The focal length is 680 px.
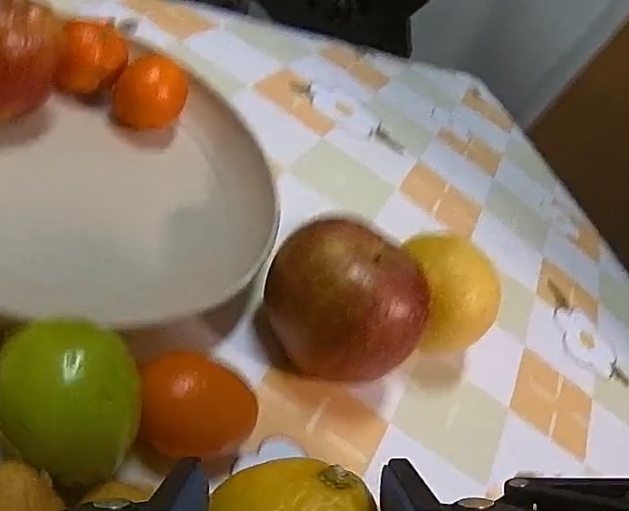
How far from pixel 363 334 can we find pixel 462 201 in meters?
0.236

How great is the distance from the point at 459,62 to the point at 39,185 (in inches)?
53.66

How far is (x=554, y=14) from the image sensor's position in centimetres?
135.2

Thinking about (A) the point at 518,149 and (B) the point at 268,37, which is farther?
(A) the point at 518,149

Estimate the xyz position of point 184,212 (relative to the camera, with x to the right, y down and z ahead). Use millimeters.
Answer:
(-59, -20, 303)

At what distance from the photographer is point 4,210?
9.79 inches

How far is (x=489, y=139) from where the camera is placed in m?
0.571

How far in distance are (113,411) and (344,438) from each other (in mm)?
115

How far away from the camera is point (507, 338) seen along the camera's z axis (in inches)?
14.81

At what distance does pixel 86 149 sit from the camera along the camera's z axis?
29.5 centimetres

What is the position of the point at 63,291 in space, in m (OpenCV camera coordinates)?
(-0.093, 0.012, 0.239)

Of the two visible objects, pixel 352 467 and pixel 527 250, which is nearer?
pixel 352 467

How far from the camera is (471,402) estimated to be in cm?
32.4

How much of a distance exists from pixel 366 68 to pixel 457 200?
154 mm

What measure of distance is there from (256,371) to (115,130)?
13.8cm

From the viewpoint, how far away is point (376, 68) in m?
0.550

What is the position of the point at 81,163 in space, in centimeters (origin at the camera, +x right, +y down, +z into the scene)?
(-10.3, -4.2, 28.9)

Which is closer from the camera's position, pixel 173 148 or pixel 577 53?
pixel 173 148

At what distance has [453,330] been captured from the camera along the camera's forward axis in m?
0.296

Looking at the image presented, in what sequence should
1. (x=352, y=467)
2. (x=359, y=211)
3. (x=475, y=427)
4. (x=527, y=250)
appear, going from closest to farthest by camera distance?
(x=352, y=467) → (x=475, y=427) → (x=359, y=211) → (x=527, y=250)

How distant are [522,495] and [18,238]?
205 millimetres

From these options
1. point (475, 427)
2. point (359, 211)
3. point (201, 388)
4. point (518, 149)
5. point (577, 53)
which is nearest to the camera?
point (201, 388)

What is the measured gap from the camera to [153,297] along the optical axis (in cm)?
25.6
